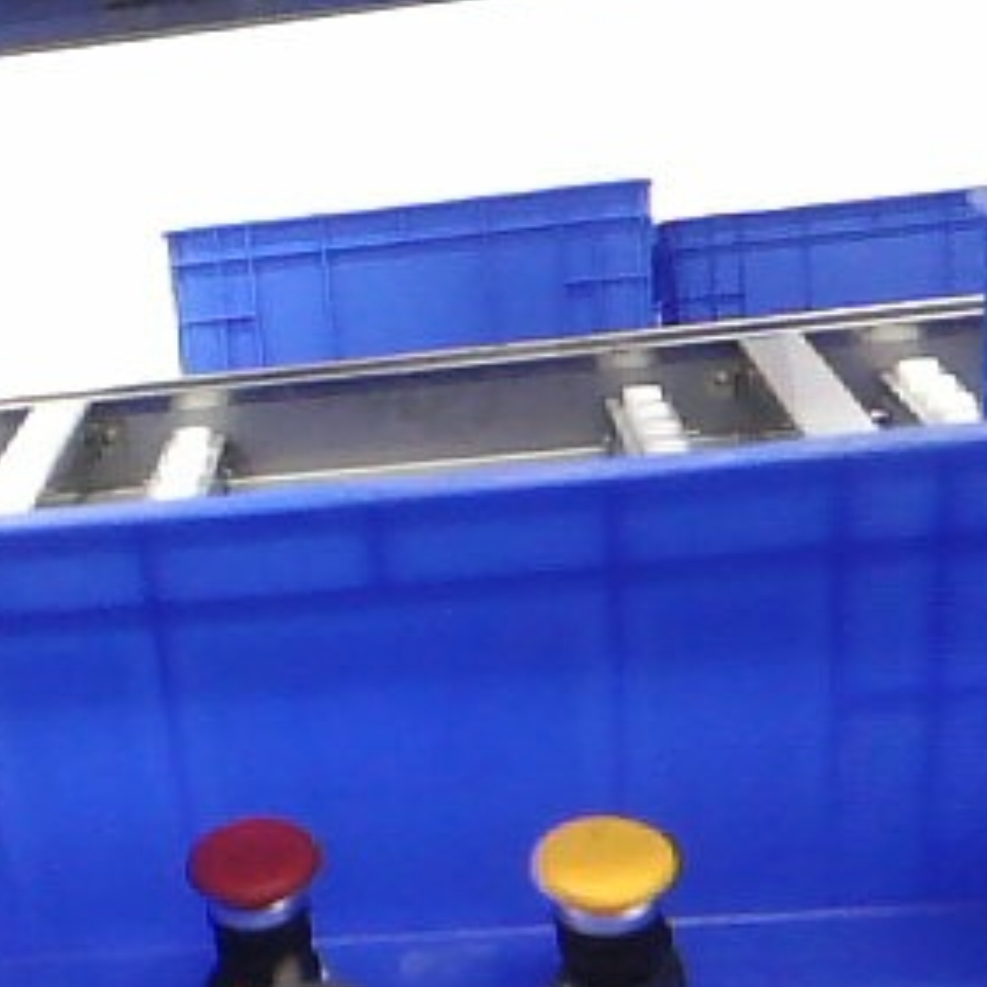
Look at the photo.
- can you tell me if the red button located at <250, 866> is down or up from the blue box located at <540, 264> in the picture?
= down
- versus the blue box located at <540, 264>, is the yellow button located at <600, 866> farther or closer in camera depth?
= closer
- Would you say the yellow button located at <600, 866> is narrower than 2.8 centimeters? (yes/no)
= no
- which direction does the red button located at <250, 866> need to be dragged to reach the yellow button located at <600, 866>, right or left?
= right
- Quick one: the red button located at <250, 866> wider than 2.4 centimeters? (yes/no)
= yes
